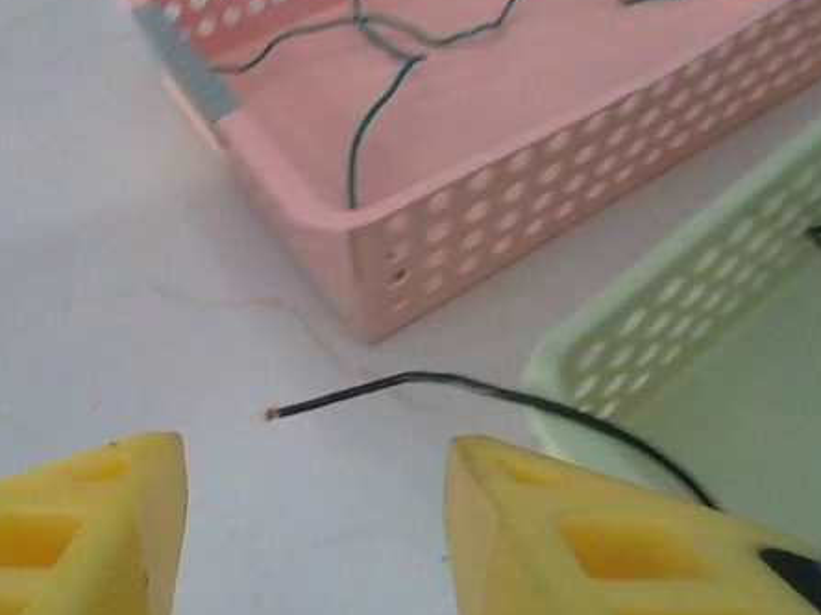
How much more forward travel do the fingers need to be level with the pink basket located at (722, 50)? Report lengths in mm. Looks like 174 mm.
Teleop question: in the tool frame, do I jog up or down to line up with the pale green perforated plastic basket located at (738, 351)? It's down.
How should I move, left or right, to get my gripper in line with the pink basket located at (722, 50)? That's right.
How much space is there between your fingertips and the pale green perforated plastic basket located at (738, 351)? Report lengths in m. Looks like 0.207 m.
